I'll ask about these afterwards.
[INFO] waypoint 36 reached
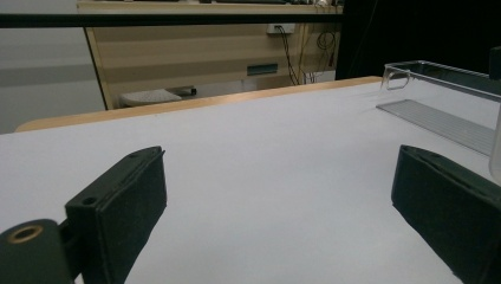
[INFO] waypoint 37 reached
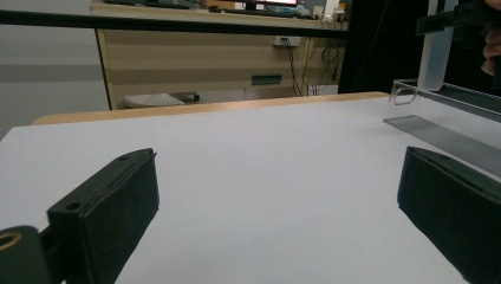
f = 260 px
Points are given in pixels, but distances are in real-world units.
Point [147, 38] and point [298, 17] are 96.0 cm apart.
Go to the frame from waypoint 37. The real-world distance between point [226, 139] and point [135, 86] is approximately 118.9 cm.
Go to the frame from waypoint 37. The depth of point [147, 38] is 126.7 cm.
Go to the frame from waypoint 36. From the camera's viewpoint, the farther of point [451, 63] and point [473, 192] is point [451, 63].
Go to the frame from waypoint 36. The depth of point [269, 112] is 41.8 cm.
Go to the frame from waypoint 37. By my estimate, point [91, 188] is 6.5 cm from the camera.
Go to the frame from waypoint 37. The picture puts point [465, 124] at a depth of 36.6 cm.
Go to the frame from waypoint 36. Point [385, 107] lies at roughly 43.4 cm from the camera.
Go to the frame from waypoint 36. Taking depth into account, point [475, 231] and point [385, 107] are 41.4 cm apart.
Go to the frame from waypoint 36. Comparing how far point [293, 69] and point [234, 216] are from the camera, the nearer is point [234, 216].
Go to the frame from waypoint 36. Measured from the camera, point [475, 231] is 6.6 cm away.
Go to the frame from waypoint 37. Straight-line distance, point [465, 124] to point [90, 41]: 137.1 cm.
